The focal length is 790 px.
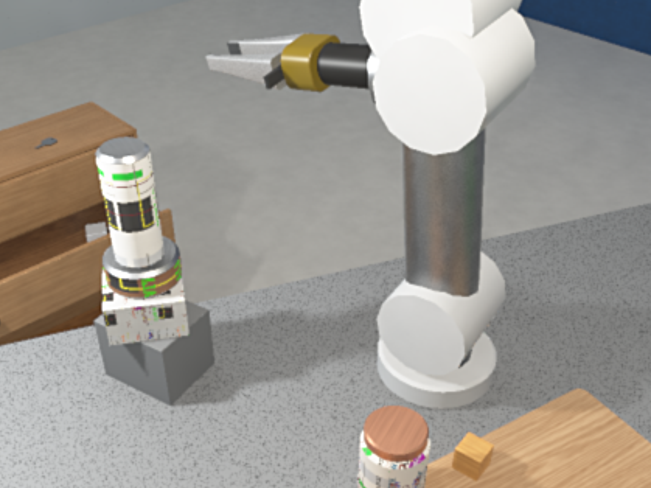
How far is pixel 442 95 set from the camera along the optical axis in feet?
2.28

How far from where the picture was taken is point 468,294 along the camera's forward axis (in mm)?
871

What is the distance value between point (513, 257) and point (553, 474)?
40.6 centimetres

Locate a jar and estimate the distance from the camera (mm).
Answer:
[393, 459], 747 mm

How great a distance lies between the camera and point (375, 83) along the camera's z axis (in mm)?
724

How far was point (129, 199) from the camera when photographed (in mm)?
798

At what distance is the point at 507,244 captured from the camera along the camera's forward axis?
3.946 ft

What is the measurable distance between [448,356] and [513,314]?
0.23 m

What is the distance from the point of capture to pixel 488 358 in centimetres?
94.4

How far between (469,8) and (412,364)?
0.41 metres

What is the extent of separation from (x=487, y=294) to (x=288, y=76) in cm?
32.7

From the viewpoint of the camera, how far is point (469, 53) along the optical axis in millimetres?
667

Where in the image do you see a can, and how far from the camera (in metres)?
(145, 277), 0.845 metres

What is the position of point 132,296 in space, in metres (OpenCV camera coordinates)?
(-0.210, 0.057, 0.857)

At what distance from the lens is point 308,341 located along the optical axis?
3.340 feet

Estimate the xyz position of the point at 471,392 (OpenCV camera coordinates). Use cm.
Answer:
(17.0, 17.3, 91.4)
